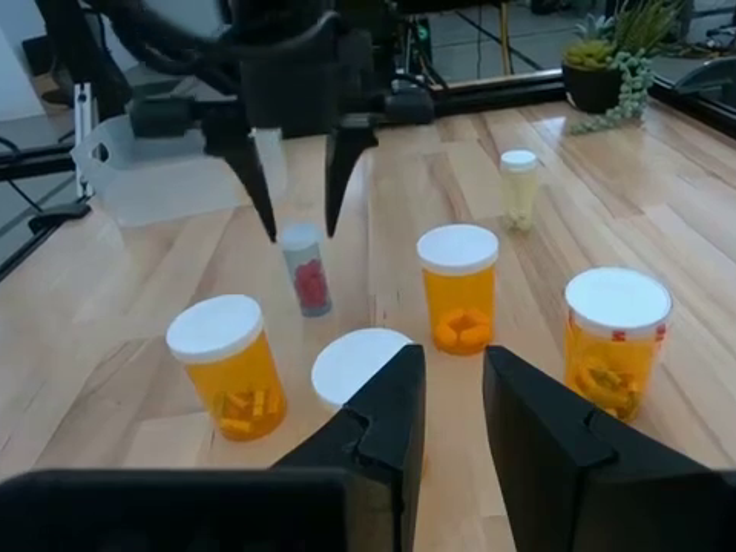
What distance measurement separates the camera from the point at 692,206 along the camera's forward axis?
40.4 centimetres

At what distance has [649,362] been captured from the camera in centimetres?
21.5

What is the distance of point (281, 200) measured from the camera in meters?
0.534

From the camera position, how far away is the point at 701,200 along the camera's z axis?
1.349 ft

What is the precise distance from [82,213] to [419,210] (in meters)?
0.381

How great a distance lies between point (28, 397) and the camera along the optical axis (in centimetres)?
32.4

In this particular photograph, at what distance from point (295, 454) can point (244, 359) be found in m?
0.187

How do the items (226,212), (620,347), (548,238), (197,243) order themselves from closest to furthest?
1. (620,347)
2. (548,238)
3. (197,243)
4. (226,212)

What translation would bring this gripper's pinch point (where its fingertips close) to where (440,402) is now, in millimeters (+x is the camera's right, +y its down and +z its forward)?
(21, 50, 163)

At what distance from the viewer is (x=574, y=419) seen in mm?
69

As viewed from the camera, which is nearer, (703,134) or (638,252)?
(638,252)

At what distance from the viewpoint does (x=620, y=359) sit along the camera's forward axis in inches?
8.29

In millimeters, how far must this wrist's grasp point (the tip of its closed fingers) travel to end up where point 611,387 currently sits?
152

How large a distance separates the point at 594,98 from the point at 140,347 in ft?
1.913

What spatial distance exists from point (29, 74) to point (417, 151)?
170.09 inches

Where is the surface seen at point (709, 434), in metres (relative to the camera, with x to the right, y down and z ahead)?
(0.163, 0.076, 0.222)

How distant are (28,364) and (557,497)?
0.386 m

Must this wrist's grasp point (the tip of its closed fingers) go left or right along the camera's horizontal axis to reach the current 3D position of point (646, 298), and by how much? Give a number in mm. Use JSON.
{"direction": "right", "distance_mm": 104}

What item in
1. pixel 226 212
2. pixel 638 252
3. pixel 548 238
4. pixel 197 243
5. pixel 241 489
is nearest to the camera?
pixel 241 489

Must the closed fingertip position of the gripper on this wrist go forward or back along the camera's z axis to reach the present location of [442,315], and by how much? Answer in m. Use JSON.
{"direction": "forward", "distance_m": 0.177}

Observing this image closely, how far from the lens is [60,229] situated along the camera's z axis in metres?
0.557

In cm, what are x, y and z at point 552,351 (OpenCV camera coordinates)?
(10.9, 4.5, 28.3)

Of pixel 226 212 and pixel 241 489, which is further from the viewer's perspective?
pixel 226 212

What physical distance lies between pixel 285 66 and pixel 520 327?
0.200 metres

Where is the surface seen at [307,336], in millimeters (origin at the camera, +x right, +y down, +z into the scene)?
(-39, 40, 333)

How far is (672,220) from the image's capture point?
1.277 ft

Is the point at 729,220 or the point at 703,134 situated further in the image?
the point at 703,134
